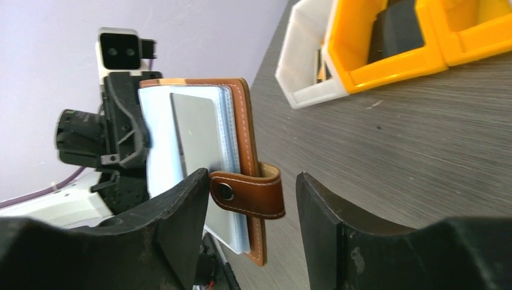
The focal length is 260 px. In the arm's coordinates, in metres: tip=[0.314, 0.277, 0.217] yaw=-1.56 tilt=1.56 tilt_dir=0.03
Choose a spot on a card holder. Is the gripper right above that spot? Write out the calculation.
Card holder: at (246, 193)
Where the gripper would land: (252, 175)
Gap right in the image ≈ 0.012 m, ignoring height (the point only appears left of the landing spot because of the viewpoint)
Gap up in the image ≈ -0.021 m
Image right, in the arm's axes = (cos(yaw), sin(yaw)) = (cos(-1.56), sin(-1.56)) = (0.011, -1.000)
Image up, in the arm's axes = (-sin(yaw), cos(yaw)) = (1.000, 0.011)
Move = gap right × image right + gap up × image up = 0.012 × (0.011, -1.000) + (-0.021) × (1.000, 0.011) = (-0.021, -0.012) m
New position = tip + move = (0.314, 0.277) + (-0.021, -0.012) = (0.293, 0.265) m
Length of the move = √((-0.021)² + (-0.012)²) = 0.024 m
Lined up (within 0.02 m)? 0.024 ≥ 0.02, so no
